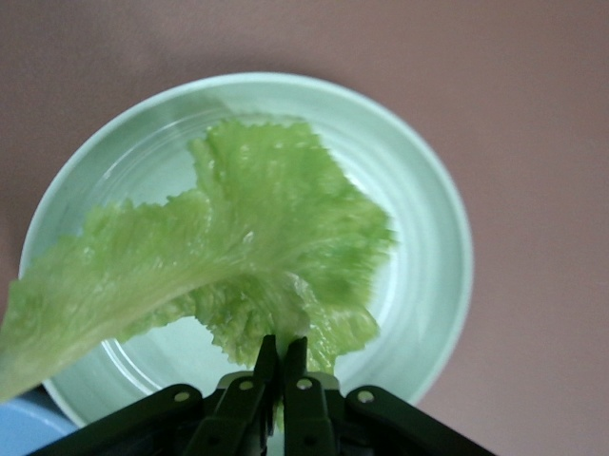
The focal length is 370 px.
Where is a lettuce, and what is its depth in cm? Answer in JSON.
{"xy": [273, 247], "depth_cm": 14.9}
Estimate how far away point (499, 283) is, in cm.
22.5
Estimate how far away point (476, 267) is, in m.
0.218
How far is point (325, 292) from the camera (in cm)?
15.3
